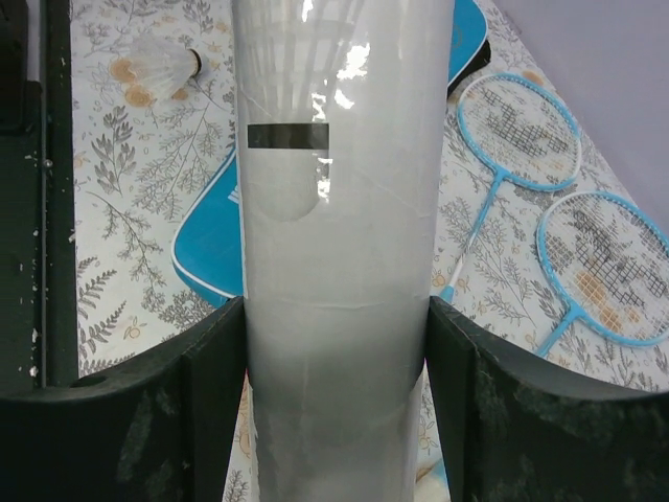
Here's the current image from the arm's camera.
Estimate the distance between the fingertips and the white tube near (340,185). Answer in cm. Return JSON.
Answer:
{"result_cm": 6.2}
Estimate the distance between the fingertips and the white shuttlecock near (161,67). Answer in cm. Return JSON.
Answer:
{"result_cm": 42.8}
